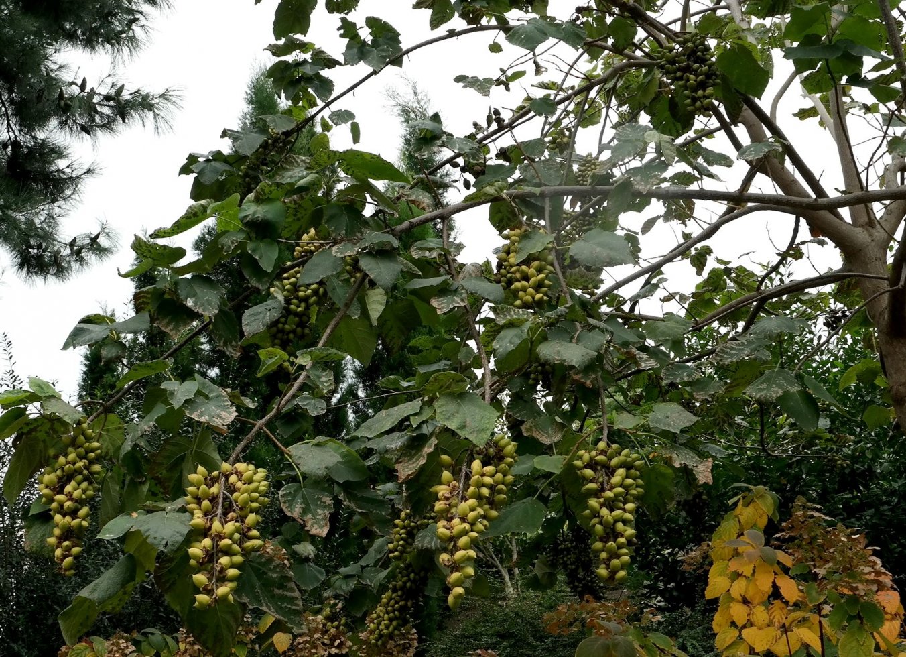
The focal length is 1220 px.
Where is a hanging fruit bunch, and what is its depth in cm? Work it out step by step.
Pixel: (471, 508)
Opposite edges: (449, 606), (496, 436)
Size in the image = √((496 − 449)² + (606 − 436)²) = 176 px
Real size ≈ 25.7 cm
Distance from the camera = focal length × real size / size in the image = 1220 × 25.7 / 176 = 178.1 cm
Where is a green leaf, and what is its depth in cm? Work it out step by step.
Pixel: (99, 598)
Opposite edges: (62, 633), (137, 564)
Size in the image = √((137 − 62)² + (633 − 564)²) = 102 px
Real size ≈ 16.0 cm
Distance from the camera = focal length × real size / size in the image = 1220 × 16.0 / 102 = 191.4 cm
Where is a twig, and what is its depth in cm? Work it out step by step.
Pixel: (303, 376)
Opposite edges: (234, 461), (364, 275)
Size in the image = √((364 − 234)² + (461 − 275)²) = 227 px
Real size ≈ 38.7 cm
Distance from the camera = focal length × real size / size in the image = 1220 × 38.7 / 227 = 208.0 cm
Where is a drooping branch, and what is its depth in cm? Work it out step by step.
Pixel: (781, 293)
Opposite edges: (690, 329), (884, 276)
Size in the image = √((884 − 690)² + (329 − 276)²) = 201 px
Real size ≈ 49.5 cm
Distance from the camera = focal length × real size / size in the image = 1220 × 49.5 / 201 = 300.4 cm
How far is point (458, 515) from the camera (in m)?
1.747
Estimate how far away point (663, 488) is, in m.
2.287
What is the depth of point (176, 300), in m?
2.204
